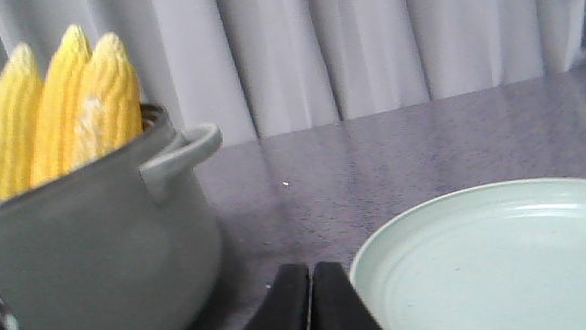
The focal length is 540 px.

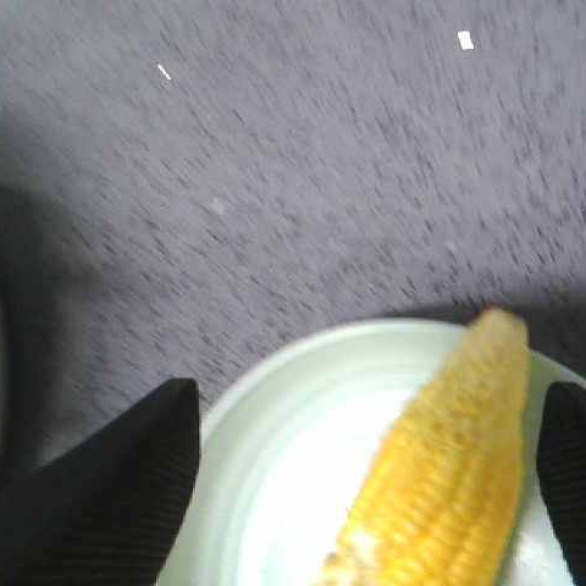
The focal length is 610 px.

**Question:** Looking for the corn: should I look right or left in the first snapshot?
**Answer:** left

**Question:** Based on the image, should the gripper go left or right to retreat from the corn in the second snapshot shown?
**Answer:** left

